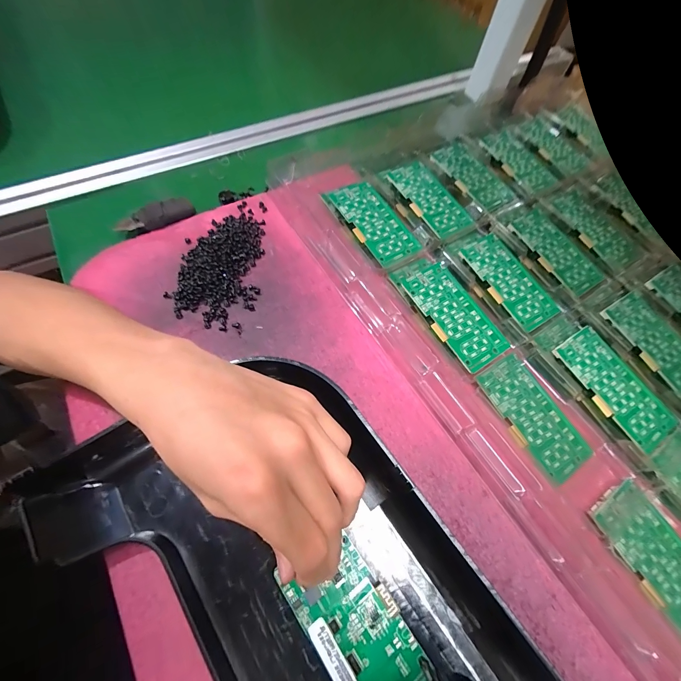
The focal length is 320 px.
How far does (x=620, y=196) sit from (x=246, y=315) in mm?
424

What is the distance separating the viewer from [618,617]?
192 millimetres

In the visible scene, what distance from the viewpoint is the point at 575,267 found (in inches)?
12.12

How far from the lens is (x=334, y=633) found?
0.181 meters

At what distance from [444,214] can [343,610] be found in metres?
0.330

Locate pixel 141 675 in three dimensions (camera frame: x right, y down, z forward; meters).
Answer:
(-0.106, 0.178, 0.170)

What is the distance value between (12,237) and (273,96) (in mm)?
967

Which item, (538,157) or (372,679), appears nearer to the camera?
(372,679)

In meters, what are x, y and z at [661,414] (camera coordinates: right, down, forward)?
(0.249, 0.057, 0.248)

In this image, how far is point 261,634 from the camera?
0.185 m

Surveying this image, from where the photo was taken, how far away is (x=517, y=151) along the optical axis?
374 millimetres

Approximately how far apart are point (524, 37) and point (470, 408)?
1.539 feet

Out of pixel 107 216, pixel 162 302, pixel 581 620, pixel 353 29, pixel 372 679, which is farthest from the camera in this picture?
pixel 353 29

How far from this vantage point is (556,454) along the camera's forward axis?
24.0cm

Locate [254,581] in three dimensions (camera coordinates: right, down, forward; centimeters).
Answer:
(-5.3, 14.7, 19.5)

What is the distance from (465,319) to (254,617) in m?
0.251

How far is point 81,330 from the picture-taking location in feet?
0.636

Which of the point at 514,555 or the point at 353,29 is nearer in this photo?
the point at 514,555

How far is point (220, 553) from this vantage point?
0.659 ft

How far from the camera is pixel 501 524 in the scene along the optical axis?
8.69 inches

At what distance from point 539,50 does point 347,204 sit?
0.360 m

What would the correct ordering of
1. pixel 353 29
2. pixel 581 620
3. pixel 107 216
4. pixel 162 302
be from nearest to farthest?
pixel 581 620 < pixel 162 302 < pixel 107 216 < pixel 353 29
